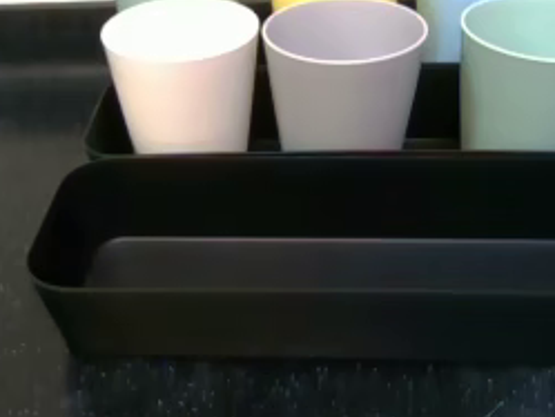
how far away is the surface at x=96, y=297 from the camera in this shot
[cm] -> 27.1
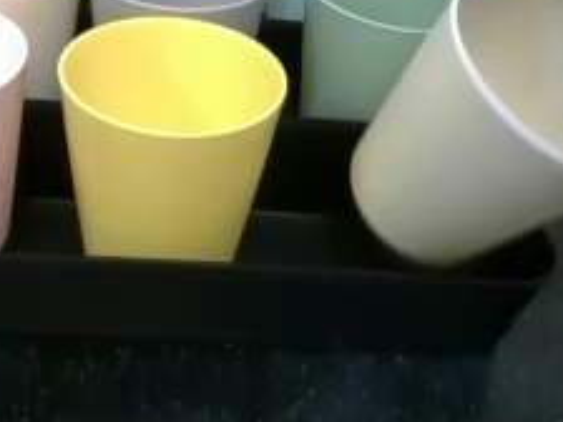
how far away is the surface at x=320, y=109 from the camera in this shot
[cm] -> 37.0
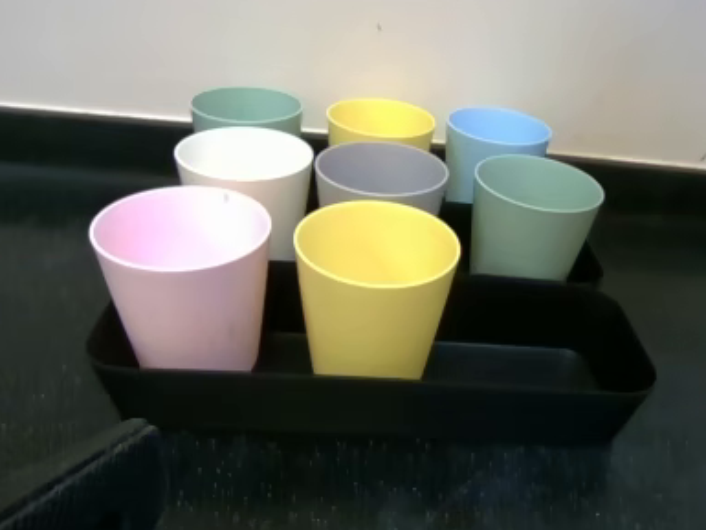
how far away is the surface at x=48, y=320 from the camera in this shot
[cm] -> 35.3
